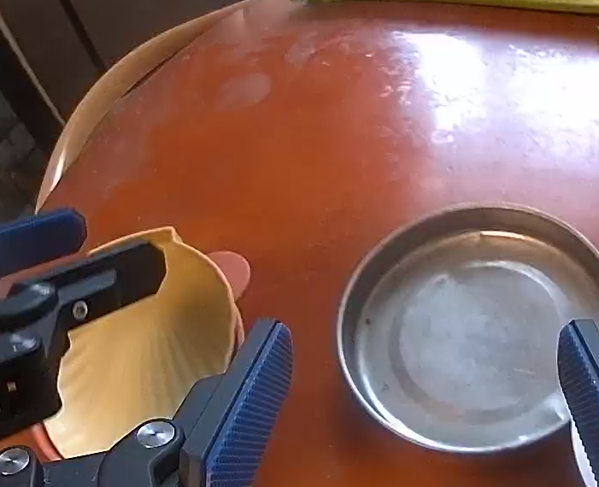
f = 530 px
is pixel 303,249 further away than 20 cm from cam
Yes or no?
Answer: yes
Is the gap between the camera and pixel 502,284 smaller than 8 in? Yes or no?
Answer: no
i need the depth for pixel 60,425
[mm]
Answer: 276 mm
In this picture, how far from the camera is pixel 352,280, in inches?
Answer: 10.8 in
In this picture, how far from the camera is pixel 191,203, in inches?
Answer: 15.7 in
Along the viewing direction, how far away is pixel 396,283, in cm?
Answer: 28.7 cm
